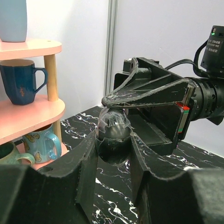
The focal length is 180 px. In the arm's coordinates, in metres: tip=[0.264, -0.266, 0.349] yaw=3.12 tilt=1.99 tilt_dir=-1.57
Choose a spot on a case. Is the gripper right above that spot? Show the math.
Case: at (113, 133)
Spot straight below the gripper: (113, 137)
Error right in the picture: about 0.000 m
Error up in the picture: about -0.024 m, after correcting for the viewing angle (in raw pixels, the point is above the landing spot)
Picture right, in the arm's axes = (cos(yaw), sin(yaw)) = (cos(3.12), sin(3.12)) = (-1.000, 0.022)
Picture up, in the arm's axes = (-sin(yaw), cos(yaw)) = (-0.022, -1.000)
Move = error right * picture right + error up * picture up = 0.000 * (-1.000, 0.022) + (-0.024) * (-0.022, -1.000) = (0.001, 0.024) m
New position = tip + move = (0.264, -0.266) + (0.001, 0.024) = (0.265, -0.242) m
Length of the move = sqrt(0.001^2 + 0.024^2) = 0.024 m
Lined up (within 0.02 m)? 0.024 >= 0.02, so no
